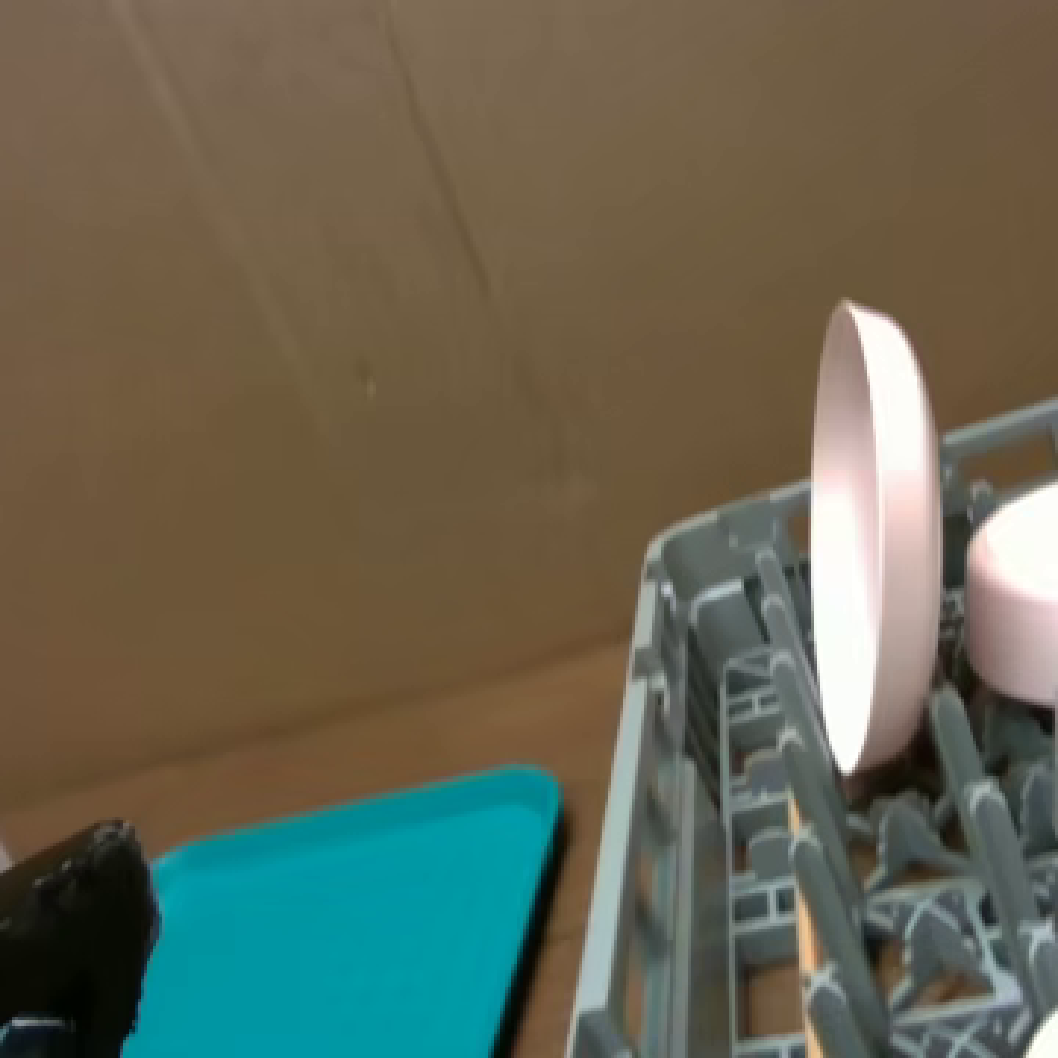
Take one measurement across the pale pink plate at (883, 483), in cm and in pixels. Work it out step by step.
Real size ≈ 15.7 cm
Edges: (866, 309), (884, 758)
Size in the image = √((884 − 866)² + (758 − 309)²) = 449 px
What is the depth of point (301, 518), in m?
0.667
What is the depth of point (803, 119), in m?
0.530
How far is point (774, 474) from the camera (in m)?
0.610
